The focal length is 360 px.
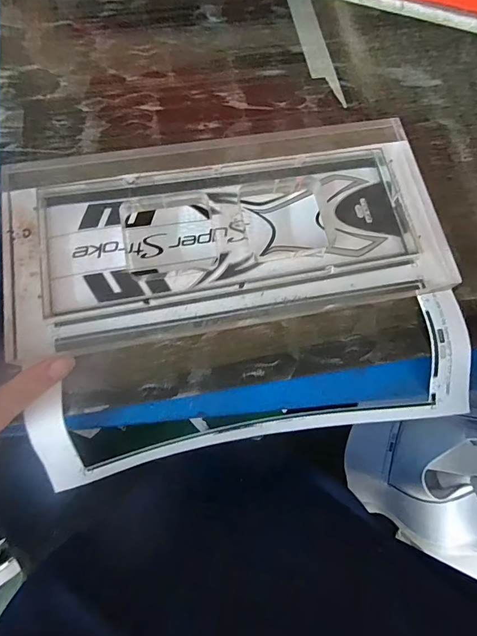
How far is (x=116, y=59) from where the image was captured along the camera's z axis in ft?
1.075

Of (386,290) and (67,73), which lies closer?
(386,290)

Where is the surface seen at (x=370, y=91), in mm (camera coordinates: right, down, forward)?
(124, -213, 340)

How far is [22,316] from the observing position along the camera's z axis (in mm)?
248

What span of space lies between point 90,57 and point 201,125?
0.403ft

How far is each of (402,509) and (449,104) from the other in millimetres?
459

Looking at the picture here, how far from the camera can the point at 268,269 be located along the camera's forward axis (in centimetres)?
27.3

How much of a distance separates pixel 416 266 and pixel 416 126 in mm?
146

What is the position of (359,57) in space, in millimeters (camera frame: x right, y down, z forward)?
(117, -253, 349)

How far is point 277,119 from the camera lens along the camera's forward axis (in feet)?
1.063

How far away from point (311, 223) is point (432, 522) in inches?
15.48

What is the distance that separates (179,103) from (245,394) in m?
0.262

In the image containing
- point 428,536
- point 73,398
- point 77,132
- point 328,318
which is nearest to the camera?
point 73,398

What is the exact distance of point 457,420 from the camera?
0.443 m

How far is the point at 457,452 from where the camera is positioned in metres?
0.458

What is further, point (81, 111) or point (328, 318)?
point (81, 111)

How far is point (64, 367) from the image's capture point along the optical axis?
243 mm

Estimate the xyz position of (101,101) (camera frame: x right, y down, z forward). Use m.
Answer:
(-0.121, -0.191, 0.315)

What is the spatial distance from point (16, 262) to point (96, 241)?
56 millimetres

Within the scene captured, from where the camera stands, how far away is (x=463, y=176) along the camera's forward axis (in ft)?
1.060

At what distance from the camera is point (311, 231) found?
29.1cm

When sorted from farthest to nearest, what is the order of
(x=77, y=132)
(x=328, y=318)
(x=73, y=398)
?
1. (x=77, y=132)
2. (x=328, y=318)
3. (x=73, y=398)

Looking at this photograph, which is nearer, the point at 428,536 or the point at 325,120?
the point at 325,120
